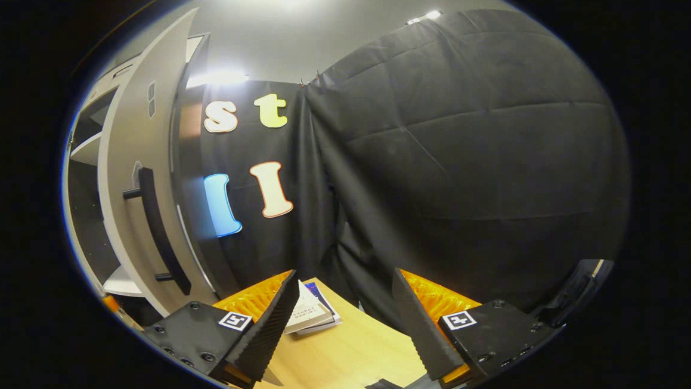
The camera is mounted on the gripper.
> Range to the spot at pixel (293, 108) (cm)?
Around 105.3 cm.
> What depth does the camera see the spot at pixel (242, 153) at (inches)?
Around 32.1 in.
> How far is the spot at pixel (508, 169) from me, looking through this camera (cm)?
Around 38.1 cm.
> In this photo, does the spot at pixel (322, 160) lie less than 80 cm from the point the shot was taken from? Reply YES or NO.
NO.
